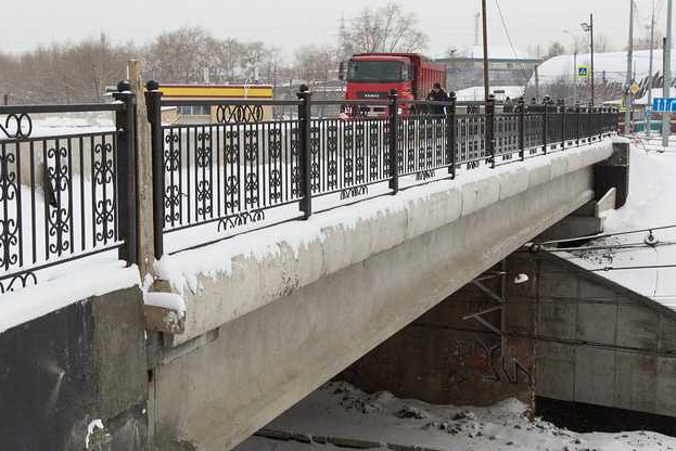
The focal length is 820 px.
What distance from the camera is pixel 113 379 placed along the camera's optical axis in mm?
4583

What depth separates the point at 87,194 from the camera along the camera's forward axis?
1118 cm

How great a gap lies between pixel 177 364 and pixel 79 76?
38652mm

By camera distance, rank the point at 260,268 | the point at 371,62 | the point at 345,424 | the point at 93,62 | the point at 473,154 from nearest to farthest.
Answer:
1. the point at 260,268
2. the point at 473,154
3. the point at 345,424
4. the point at 371,62
5. the point at 93,62

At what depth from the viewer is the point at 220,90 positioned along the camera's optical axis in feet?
107

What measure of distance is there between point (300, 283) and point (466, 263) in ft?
17.3

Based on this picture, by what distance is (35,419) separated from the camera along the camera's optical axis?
13.4 feet

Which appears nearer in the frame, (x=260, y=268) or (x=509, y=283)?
(x=260, y=268)

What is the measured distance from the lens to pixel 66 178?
4.31 metres

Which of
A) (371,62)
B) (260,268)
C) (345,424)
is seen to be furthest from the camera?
(371,62)

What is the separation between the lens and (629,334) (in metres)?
19.8

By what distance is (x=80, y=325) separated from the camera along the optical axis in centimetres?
434

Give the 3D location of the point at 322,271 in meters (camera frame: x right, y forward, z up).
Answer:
(-0.12, 6.65, -0.37)

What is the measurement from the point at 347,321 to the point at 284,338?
4.14 feet

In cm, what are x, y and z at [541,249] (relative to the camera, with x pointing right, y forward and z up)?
(520, 2084, -62)

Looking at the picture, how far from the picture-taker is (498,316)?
65.9 feet

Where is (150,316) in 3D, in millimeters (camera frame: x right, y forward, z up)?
(-1112, 4826, -536)

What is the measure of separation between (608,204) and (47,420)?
21.2 metres

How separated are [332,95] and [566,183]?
28.8m

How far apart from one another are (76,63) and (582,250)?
31143 millimetres

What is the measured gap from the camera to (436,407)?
63.5 feet

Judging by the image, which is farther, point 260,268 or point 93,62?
point 93,62

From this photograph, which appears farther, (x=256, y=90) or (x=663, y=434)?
(x=256, y=90)
